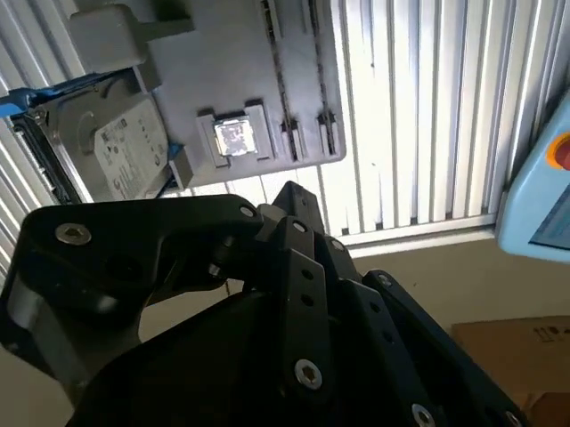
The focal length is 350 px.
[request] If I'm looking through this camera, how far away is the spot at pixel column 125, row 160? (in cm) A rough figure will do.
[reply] 26 centimeters
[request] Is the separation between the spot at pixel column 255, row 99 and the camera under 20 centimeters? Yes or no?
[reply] no
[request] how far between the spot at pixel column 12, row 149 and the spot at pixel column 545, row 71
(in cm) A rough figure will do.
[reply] 53 centimeters
